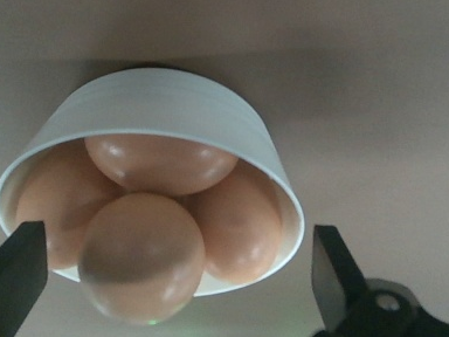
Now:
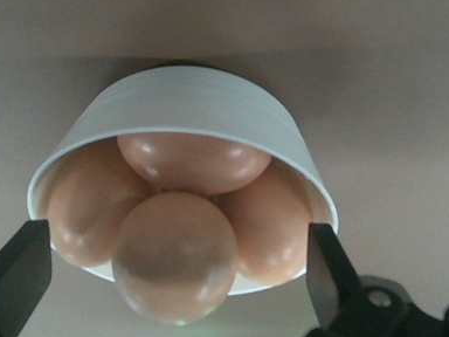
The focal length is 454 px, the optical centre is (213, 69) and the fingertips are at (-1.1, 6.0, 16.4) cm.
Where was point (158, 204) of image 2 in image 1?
[123, 205]
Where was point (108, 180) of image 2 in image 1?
[75, 182]
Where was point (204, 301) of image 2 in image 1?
[170, 302]
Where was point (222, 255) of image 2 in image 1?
[188, 256]
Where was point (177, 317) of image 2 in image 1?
[145, 318]
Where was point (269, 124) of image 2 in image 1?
[236, 126]
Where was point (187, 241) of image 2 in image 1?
[152, 242]
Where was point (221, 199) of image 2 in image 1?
[188, 200]
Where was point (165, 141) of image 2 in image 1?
[131, 142]
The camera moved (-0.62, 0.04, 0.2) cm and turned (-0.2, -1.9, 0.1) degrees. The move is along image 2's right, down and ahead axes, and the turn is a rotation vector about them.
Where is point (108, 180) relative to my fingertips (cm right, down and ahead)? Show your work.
Same point in image 1: (75, 182)
Lens distortion: small
Without the rotation = (75, 182) rotated by (0.2, 1.9, -0.1) degrees = (92, 179)
Parallax in x = 92 - 108 = -16 px
Pixels from centre = 92 - 213 = -121 px
Depth = (focal length * move right - pixels from centre * move ahead) / parallax = (454 * (-0.62) - (-121) * 0.2) / (-16) = (-281.48 - (-24.2)) / (-16) = -257.28 / (-16) = 16.1 cm
Right of the camera = (x - centre x) * depth / focal length = (108 - 213) * 16.1 / 454 = -3.7 cm
Down from the camera = (y - centre y) * depth / focal length = (180 - 69) * 16.1 / 454 = 3.9 cm
From the fingertips = (right, down, depth) - fingertips = (-3.7, 3.9, 16.1) - (-1.1, 6.0, 16.4) = (-2.6, -2.1, -0.3) cm
Between the fingers? no
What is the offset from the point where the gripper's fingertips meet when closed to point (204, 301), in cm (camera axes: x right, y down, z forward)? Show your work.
Same point in image 1: (170, 302)
Lens distortion: small
Without the rotation = (170, 302) rotated by (0.2, 1.9, -0.1) degrees = (186, 299)
Parallax in x = 186 - 204 = -18 px
Pixels from centre = 186 - 213 = -27 px
Depth = (focal length * move right - pixels from centre * move ahead) / parallax = (454 * (-0.62) - (-27) * 0.2) / (-18) = (-281.48 - (-5.4)) / (-18) = -276.08 / (-18) = 15.3 cm
Right of the camera = (x - centre x) * depth / focal length = (204 - 213) * 15.3 / 454 = -0.3 cm
Down from the camera = (y - centre y) * depth / focal length = (301 - 69) * 15.3 / 454 = 7.8 cm
From the fingertips = (right, down, depth) - fingertips = (-0.3, 7.8, 15.3) - (-1.1, 6.0, 16.4) = (0.8, 1.8, -1.1) cm
Between the fingers? maybe
